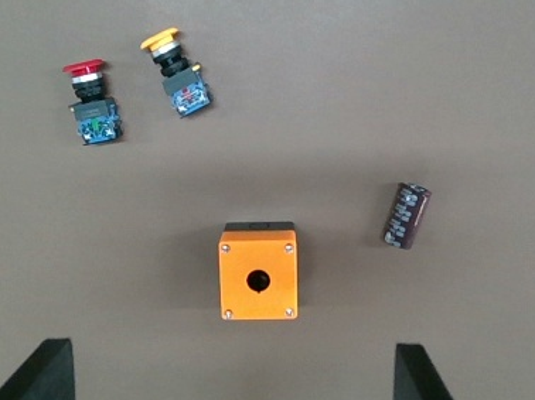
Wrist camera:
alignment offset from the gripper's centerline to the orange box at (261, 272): right 0.1 cm / down 9.0 cm
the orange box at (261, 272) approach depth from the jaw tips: 34.9 cm
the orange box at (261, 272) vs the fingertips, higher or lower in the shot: higher
